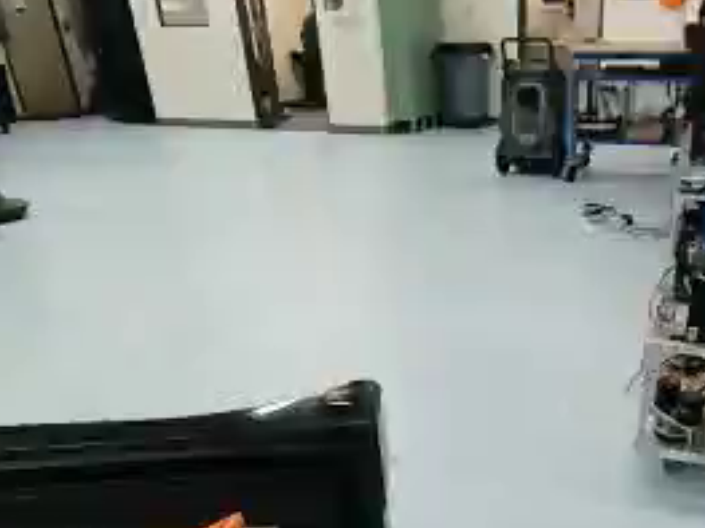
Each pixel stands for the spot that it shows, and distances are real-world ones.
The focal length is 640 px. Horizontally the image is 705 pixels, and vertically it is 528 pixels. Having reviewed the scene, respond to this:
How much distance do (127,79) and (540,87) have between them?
553.3 centimetres

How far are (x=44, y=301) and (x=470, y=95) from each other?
5.63 m

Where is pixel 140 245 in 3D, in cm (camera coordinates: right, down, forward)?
(-107.4, -5.9, 384.8)

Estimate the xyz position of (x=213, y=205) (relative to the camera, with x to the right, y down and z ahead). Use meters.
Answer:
(-0.858, -0.340, 4.686)

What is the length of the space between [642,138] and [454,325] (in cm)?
315.9

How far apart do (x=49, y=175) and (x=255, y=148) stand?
71.34 inches

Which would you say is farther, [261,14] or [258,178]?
[261,14]

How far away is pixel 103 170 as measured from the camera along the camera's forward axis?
6.39 metres

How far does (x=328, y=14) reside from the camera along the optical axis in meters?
7.50

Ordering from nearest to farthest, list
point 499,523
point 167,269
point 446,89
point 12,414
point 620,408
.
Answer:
point 499,523
point 620,408
point 12,414
point 167,269
point 446,89

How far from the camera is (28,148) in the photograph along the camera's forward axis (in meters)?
7.76

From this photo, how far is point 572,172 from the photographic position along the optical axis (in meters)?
4.88

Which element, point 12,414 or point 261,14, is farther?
point 261,14

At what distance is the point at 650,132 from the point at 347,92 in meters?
3.73

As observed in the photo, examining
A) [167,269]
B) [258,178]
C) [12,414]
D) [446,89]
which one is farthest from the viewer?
[446,89]

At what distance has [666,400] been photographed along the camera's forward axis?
1.36m

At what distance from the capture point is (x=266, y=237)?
12.425 feet

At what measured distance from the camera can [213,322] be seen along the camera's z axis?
8.762 feet

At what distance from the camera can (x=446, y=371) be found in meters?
2.05

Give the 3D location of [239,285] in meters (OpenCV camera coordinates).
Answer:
(-0.475, 0.117, 3.085)

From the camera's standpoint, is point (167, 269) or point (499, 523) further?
point (167, 269)

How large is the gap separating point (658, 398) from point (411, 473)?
63.0cm

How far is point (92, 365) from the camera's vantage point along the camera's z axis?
7.826 feet
